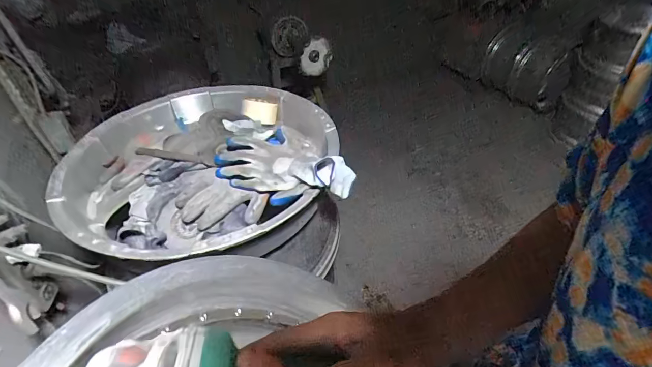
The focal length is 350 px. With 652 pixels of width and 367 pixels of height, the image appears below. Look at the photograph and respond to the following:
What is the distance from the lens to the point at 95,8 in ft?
4.453

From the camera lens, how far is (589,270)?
0.718 feet

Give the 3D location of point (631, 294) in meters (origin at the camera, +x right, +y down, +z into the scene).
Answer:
(0.162, 0.059, 0.186)

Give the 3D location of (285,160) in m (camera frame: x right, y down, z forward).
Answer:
(-0.073, -0.041, 0.631)

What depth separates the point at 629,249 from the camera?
0.630 ft

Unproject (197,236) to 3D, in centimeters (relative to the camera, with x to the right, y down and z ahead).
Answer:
(-21.3, 8.8, 58.1)

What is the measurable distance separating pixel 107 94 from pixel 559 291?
2.040 m

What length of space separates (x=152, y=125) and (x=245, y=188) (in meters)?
0.379

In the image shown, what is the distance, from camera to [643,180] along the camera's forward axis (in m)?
0.195

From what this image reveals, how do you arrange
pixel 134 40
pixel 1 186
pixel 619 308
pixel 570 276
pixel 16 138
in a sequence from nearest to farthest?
pixel 619 308
pixel 570 276
pixel 1 186
pixel 16 138
pixel 134 40

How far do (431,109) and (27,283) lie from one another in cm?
83.1

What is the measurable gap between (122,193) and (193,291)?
38.8cm

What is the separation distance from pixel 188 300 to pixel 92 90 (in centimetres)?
180.3

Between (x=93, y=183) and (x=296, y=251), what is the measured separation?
0.453 m

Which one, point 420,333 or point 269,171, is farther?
point 269,171

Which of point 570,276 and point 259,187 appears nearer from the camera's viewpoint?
point 570,276

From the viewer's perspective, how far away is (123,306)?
0.932 feet

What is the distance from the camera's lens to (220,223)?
593 mm

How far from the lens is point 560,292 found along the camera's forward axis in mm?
249

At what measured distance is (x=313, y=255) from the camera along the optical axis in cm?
74.0

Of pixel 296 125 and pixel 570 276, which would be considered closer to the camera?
pixel 570 276

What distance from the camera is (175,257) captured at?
509 millimetres

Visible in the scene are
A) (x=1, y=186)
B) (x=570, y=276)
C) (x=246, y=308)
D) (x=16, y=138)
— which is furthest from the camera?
(x=16, y=138)
